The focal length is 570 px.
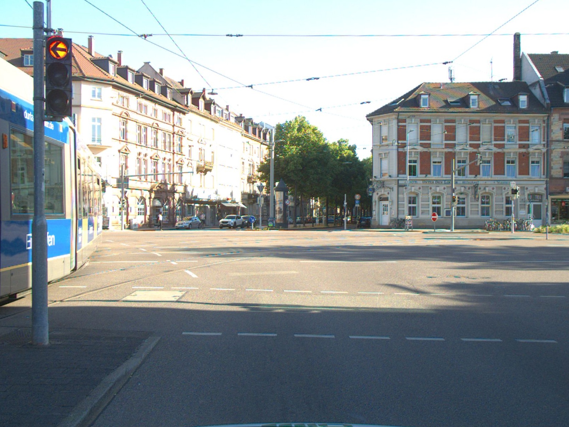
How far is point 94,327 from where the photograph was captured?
7064 millimetres

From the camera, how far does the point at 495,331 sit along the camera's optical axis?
757 centimetres

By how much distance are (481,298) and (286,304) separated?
3637mm

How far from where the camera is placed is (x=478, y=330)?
7599 millimetres

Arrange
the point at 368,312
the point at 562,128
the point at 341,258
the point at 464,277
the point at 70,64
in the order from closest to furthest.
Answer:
1. the point at 70,64
2. the point at 368,312
3. the point at 464,277
4. the point at 341,258
5. the point at 562,128

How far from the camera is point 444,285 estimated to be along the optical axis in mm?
12030

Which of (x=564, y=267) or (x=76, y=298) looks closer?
(x=76, y=298)

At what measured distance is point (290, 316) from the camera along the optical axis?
27.2ft

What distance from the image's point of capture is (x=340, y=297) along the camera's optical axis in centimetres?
1013

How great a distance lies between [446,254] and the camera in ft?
64.1

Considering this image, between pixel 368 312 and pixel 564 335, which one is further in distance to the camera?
pixel 368 312

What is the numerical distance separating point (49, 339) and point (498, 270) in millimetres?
11923

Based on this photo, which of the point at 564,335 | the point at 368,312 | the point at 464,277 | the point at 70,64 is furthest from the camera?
the point at 464,277

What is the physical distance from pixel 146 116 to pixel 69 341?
6242 centimetres

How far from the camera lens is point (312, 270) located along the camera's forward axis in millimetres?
14272

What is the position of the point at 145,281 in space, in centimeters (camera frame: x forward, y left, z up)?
(1160, 282, -132)

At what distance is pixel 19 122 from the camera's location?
8.04 metres

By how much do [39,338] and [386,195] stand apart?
54681 mm

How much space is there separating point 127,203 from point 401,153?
97.3 ft

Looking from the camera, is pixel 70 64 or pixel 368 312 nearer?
pixel 70 64

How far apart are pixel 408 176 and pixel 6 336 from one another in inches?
2128

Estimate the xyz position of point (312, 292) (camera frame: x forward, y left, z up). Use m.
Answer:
(10.62, -0.51, -1.39)

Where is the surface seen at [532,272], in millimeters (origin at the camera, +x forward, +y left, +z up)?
(14780, -6343, -1425)
